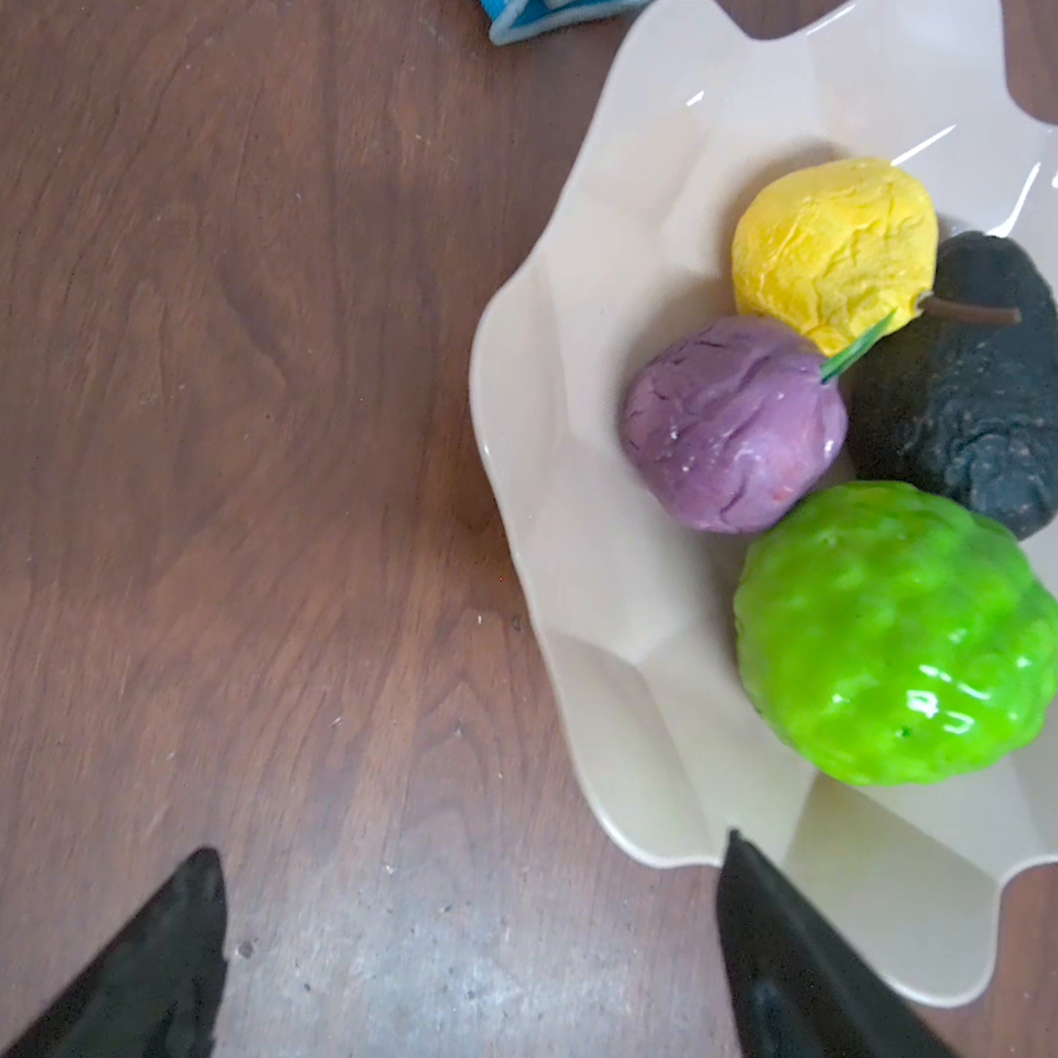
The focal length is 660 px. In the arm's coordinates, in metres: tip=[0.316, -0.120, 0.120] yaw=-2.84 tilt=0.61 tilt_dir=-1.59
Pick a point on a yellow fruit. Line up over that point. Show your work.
Yellow fruit: pixel (838, 233)
Going straight down, the gripper lands at: (391, 714)
Error right in the image ≈ 0.122 m
Error up in the image ≈ 0.131 m
Image right, in the arm's axes = (cos(yaw), sin(yaw)) = (cos(-2.84), sin(-2.84)) = (-0.955, -0.297)
Image up, in the arm's axes = (-sin(yaw), cos(yaw)) = (0.297, -0.955)
Move = error right · image right + error up · image up = 0.122 · (-0.955, -0.297) + 0.131 · (0.297, -0.955) = (-0.078, -0.161) m
Target = tip + move = (0.316, -0.120) + (-0.078, -0.161) = (0.238, -0.281) m
Distance to move = √((-0.078)² + (-0.161)²) = 0.179 m
Already lined up (within 0.02 m)? 0.179 ≥ 0.02, so no
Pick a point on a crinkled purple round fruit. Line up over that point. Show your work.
Crinkled purple round fruit: pixel (735, 423)
Going straight down, the gripper lands at: (391, 714)
Error right in the image ≈ 0.084 m
Error up in the image ≈ 0.076 m
Image right, in the arm's axes = (cos(yaw), sin(yaw)) = (cos(-2.84), sin(-2.84)) = (-0.955, -0.297)
Image up, in the arm's axes = (-sin(yaw), cos(yaw)) = (0.297, -0.955)
Move = error right · image right + error up · image up = 0.084 · (-0.955, -0.297) + 0.076 · (0.297, -0.955) = (-0.058, -0.098) m
Target = tip + move = (0.316, -0.120) + (-0.058, -0.098) = (0.258, -0.218) m
Distance to move = √((-0.058)² + (-0.098)²) = 0.114 m
Already lined up (within 0.02 m)? 0.114 ≥ 0.02, so no
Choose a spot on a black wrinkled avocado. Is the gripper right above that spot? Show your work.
Black wrinkled avocado: pixel (962, 403)
Going straight down, the gripper lands at: (391, 714)
Error right in the image ≈ 0.158 m
Error up in the image ≈ 0.085 m
Image right, in the arm's axes = (cos(yaw), sin(yaw)) = (cos(-2.84), sin(-2.84)) = (-0.955, -0.297)
Image up, in the arm's axes = (-sin(yaw), cos(yaw)) = (0.297, -0.955)
Move = error right · image right + error up · image up = 0.158 · (-0.955, -0.297) + 0.085 · (0.297, -0.955) = (-0.126, -0.128) m
Target = tip + move = (0.316, -0.120) + (-0.126, -0.128) = (0.190, -0.248) m
Distance to move = √((-0.126)² + (-0.128)²) = 0.180 m
Lined up (within 0.02 m)? 0.180 ≥ 0.02, so no
